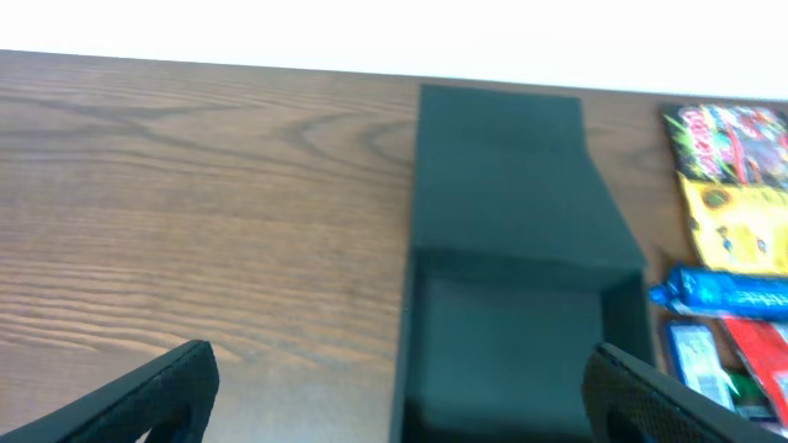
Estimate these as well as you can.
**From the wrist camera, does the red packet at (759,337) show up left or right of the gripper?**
right

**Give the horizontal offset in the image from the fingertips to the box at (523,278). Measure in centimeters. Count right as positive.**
12.1

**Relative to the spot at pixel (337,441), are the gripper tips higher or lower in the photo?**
higher

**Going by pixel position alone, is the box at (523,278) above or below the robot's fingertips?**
above

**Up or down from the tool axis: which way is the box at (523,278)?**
down

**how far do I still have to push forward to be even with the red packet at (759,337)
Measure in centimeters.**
20.2

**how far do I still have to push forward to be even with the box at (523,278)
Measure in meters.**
0.248

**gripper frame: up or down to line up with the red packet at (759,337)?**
down

